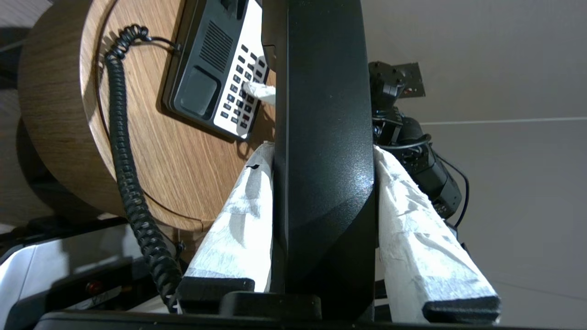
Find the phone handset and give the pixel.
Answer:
(323, 115)

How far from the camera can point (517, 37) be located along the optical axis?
0.662 metres

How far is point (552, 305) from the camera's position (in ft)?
2.544

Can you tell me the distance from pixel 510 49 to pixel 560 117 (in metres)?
0.341

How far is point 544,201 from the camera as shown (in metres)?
0.824

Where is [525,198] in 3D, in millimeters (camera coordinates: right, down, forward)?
(653, 81, 841)

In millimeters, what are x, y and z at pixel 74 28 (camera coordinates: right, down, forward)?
(-225, -145, 299)

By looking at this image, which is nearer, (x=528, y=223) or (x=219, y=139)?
(x=219, y=139)

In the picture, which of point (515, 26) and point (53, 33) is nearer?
point (53, 33)

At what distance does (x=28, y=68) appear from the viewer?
33.5 centimetres

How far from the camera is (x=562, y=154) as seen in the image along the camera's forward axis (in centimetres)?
83.0

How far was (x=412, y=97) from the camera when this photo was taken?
35.64 inches

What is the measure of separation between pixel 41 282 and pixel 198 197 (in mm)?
388

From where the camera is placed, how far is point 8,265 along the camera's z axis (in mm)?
504

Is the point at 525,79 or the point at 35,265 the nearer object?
the point at 35,265

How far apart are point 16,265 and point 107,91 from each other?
0.426 m

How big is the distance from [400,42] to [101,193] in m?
0.679

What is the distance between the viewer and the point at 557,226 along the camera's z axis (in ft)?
2.629
